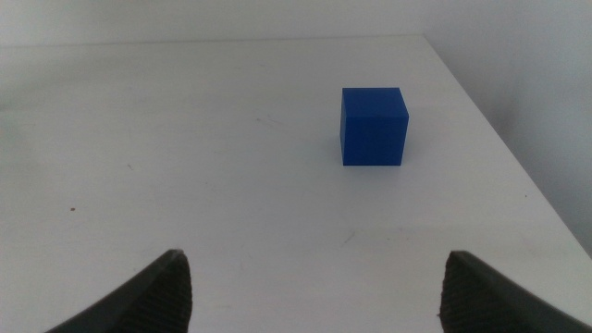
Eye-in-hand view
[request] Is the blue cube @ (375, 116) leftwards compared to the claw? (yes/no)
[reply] No
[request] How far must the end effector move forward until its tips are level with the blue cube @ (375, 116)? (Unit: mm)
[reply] Approx. 233 mm.
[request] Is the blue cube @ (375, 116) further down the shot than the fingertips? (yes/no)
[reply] No.
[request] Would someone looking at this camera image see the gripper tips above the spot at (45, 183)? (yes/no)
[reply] No.
